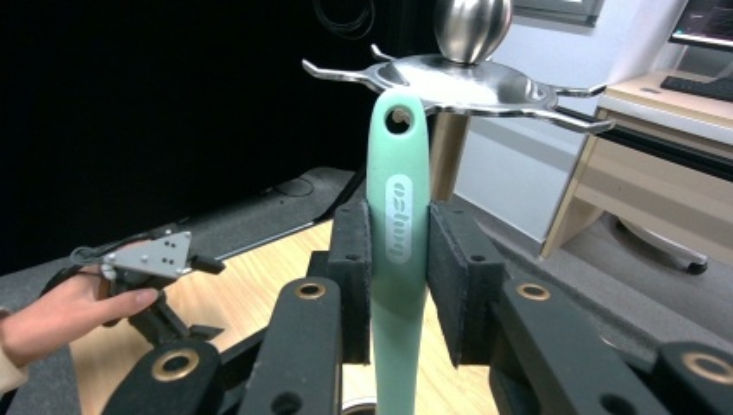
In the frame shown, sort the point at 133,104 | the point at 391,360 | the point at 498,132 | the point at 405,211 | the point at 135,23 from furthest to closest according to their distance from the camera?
the point at 498,132 > the point at 133,104 > the point at 135,23 > the point at 391,360 > the point at 405,211

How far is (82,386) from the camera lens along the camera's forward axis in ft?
1.407

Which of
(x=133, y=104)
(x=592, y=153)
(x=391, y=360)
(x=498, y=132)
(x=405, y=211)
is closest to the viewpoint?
(x=405, y=211)

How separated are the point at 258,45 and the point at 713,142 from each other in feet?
4.885

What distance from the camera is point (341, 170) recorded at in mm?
2105

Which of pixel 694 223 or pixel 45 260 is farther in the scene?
pixel 45 260

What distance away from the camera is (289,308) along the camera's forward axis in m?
0.064

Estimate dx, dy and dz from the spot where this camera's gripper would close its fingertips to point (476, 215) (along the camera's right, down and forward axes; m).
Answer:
(0.517, 0.033, 1.678)

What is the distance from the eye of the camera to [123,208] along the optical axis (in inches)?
53.51

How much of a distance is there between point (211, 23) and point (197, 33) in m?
0.060

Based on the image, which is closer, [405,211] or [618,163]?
[405,211]

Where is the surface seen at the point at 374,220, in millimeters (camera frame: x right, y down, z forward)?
(2, 4, 104)

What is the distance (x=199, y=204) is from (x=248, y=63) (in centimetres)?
60.8

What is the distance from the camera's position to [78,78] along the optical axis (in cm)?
109.4

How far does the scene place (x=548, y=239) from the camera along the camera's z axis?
1547 millimetres

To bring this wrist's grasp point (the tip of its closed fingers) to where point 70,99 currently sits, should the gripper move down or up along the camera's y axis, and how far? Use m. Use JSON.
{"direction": "up", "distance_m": 0.326}

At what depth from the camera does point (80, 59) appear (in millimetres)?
1077

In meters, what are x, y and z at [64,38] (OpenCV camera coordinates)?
(-0.835, -0.467, 1.036)

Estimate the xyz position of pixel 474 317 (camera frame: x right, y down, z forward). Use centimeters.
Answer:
(2.2, 2.3, 7.7)

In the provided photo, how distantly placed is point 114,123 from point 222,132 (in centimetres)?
36.4

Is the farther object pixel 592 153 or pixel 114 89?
pixel 592 153

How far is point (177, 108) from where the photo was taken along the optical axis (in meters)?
1.316

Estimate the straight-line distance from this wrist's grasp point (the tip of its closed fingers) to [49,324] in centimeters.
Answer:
41.1

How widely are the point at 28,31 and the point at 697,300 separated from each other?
7.741ft

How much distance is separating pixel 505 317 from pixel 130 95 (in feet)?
4.688

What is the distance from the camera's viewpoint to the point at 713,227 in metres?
1.142

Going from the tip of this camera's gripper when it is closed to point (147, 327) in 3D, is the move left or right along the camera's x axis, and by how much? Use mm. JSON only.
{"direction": "left", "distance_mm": 242}
